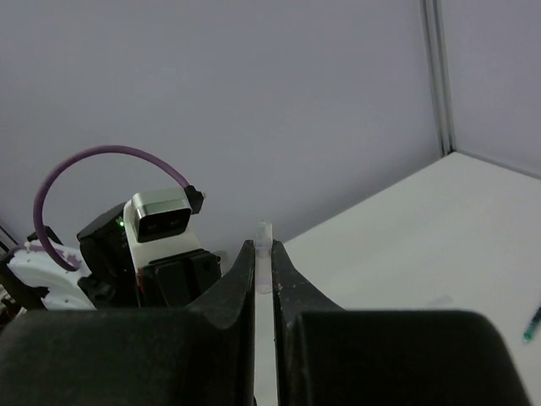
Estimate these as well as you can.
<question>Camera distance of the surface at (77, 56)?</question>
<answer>Around 0.572 metres.</answer>
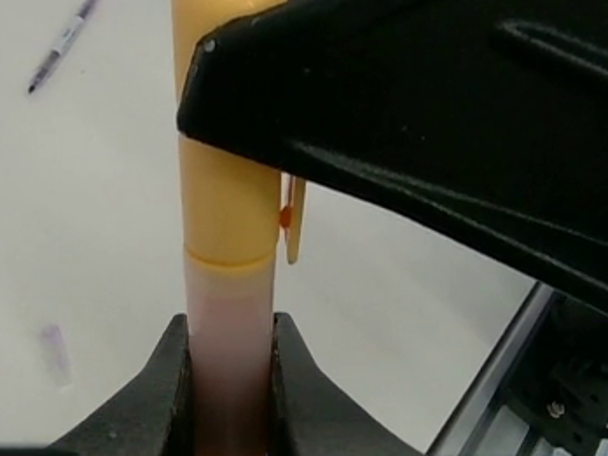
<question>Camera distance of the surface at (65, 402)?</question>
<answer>Around 0.342 metres.</answer>
